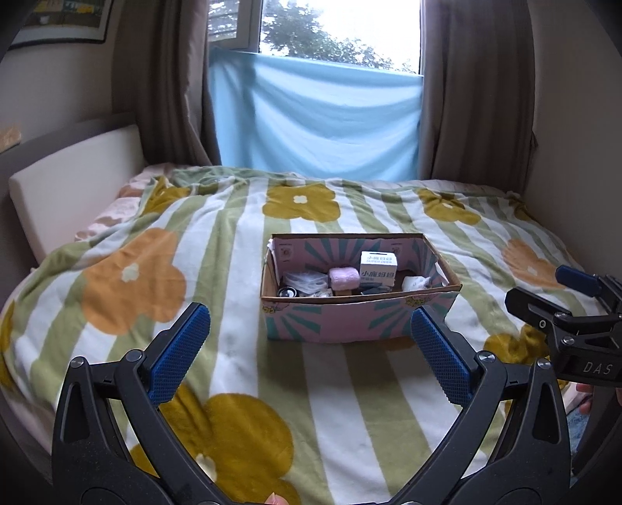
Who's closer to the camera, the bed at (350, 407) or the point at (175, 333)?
The point at (175, 333)
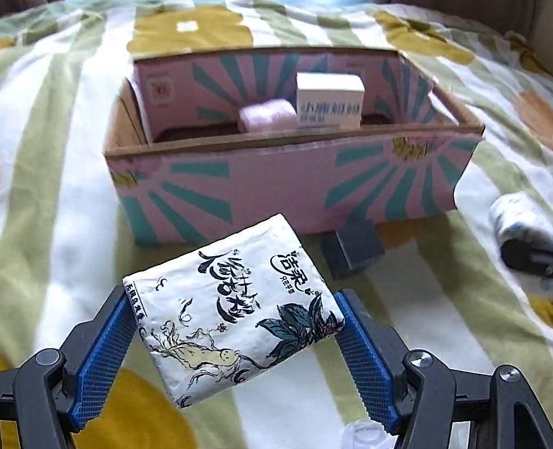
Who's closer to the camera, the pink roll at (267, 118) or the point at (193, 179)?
The point at (193, 179)
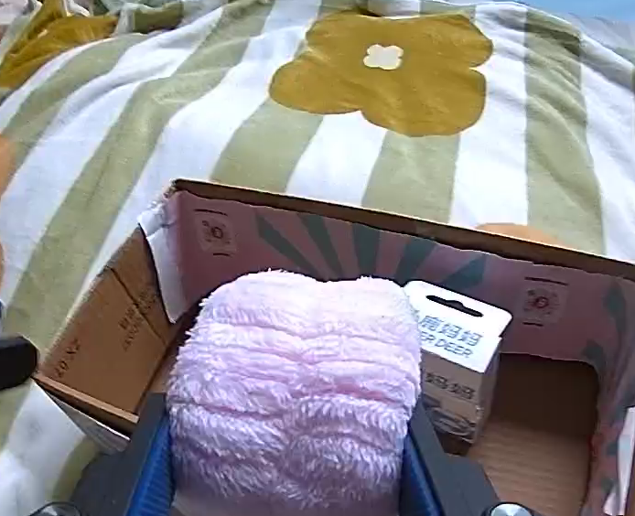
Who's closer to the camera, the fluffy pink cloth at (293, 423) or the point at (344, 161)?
The fluffy pink cloth at (293, 423)
